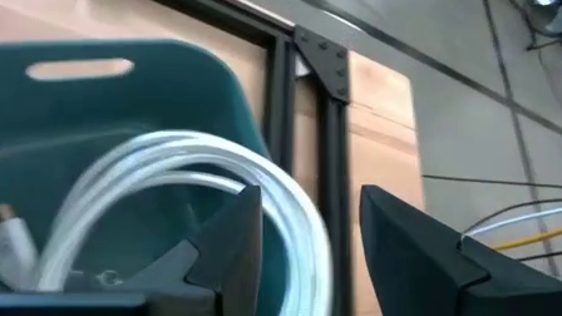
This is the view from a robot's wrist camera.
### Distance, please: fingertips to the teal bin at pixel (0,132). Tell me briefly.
Straight-line range from the fingertips to the teal bin: 18.7cm.

